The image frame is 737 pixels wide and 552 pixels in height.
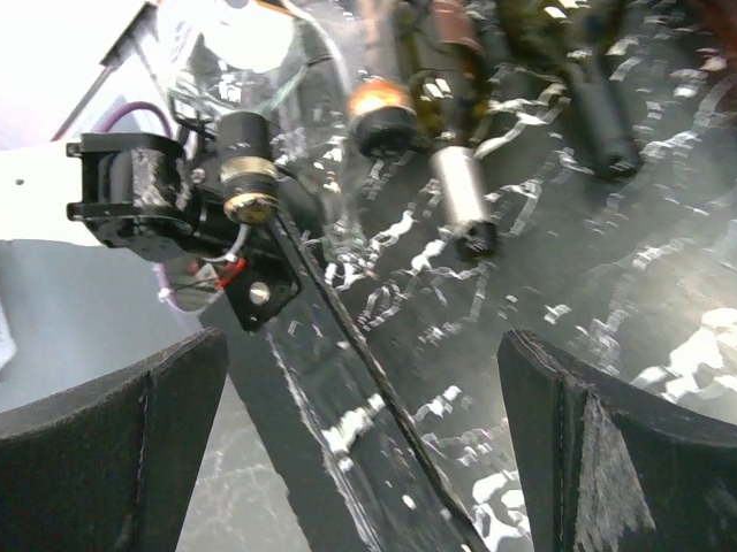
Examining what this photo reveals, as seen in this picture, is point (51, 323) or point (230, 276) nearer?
point (230, 276)

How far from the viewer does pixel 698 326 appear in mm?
289

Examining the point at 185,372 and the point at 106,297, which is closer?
the point at 185,372

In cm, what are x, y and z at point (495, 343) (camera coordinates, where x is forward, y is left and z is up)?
(34.7, -9.0, -4.7)

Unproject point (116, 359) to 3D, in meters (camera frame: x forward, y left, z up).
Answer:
(0.543, 0.269, -0.090)

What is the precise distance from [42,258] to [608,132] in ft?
2.157

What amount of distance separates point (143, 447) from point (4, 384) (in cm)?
68.7

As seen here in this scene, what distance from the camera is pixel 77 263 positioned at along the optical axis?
600 millimetres

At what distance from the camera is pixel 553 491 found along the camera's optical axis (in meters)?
0.103

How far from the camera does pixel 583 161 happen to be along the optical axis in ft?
1.100

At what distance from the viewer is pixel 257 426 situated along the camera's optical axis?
437 mm

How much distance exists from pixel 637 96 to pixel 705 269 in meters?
0.123

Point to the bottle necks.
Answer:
(460, 190)

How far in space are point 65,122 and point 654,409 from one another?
2.460ft

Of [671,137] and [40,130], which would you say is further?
[40,130]

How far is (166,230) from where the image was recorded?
1.200 ft

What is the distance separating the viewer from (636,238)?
31.2 cm

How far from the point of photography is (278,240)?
45.6 cm
